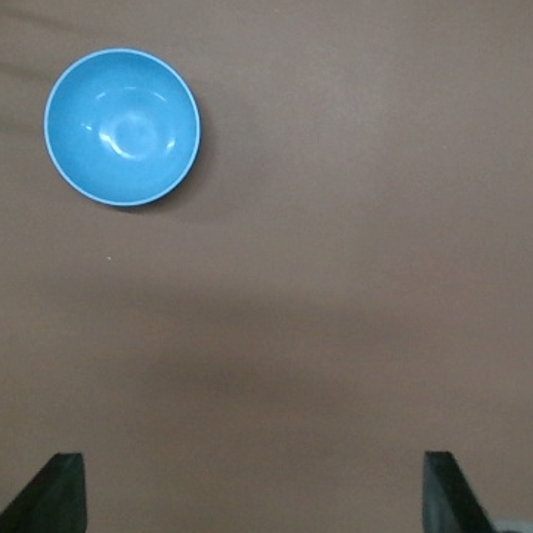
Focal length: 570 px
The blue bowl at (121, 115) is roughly 13 cm across.
